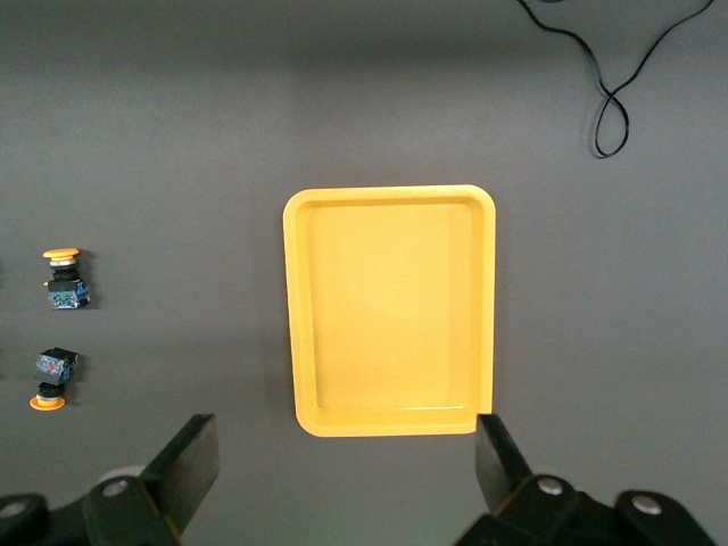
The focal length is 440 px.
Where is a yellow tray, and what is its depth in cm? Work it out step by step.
Position in the image: (393, 313)
Opposite edges: (388, 186), (395, 435)
Apparent span = √((395 − 388)² + (435 − 186)²) = 249 px
Real span ≈ 33.5 cm
Distance = focal length × real span ÷ apparent span = 440 × 33.5 ÷ 249 = 59.2 cm
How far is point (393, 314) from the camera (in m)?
0.597
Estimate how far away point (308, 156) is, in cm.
56.6
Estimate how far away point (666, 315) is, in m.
0.591
